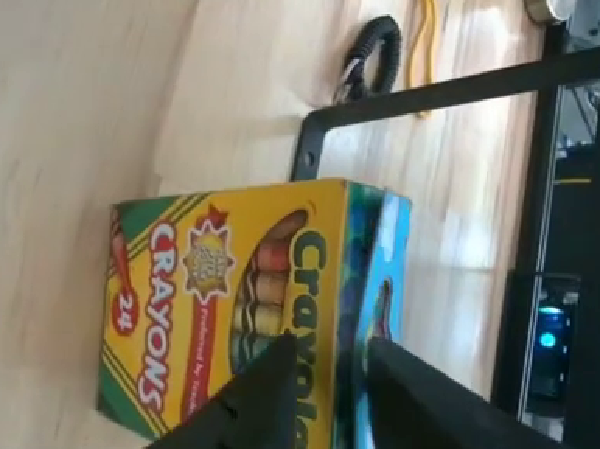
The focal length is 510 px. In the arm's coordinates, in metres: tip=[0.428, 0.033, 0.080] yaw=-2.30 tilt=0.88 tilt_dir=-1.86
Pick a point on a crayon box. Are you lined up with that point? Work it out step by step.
Crayon box: at (240, 266)
Going straight down, the gripper lands at: (123, 318)
Gap right in the image ~ -0.007 m, after correcting for the viewing angle (in raw pixels, the point is right of the landing spot)
Gap up in the image ~ 0.019 m
Image right, in the arm's axes = (cos(yaw), sin(yaw)) = (cos(-2.30), sin(-2.30)) = (-0.666, -0.746)
Image up, in the arm's axes = (-sin(yaw), cos(yaw)) = (0.746, -0.666)
Move = gap right * image right + gap up * image up = -0.007 * (-0.666, -0.746) + 0.019 * (0.746, -0.666) = (0.019, -0.007) m
Goal = tip + move = (0.428, 0.033) + (0.019, -0.007) = (0.447, 0.026) m
Distance to move = sqrt(0.019**2 + (-0.007)**2) = 0.02025 m
Lined up (within 0.02 m)? 0.02025 >= 0.02, so no
